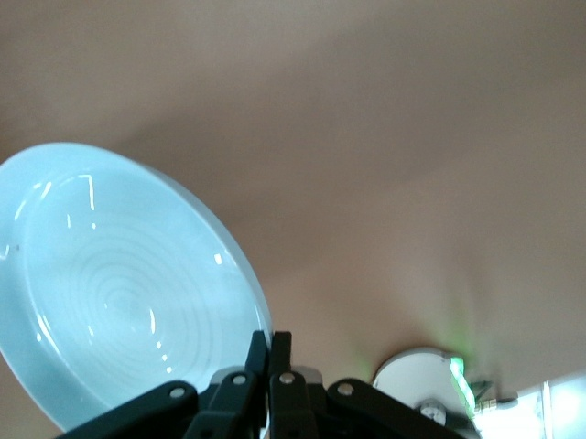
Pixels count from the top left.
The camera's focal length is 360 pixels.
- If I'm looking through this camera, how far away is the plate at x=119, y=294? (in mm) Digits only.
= 190
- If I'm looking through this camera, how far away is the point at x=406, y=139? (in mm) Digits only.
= 440
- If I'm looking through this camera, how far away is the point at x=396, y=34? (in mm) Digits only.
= 382
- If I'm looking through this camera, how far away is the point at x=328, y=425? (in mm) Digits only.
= 107
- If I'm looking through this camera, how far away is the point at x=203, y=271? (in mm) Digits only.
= 169
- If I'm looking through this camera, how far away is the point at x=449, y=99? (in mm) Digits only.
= 421
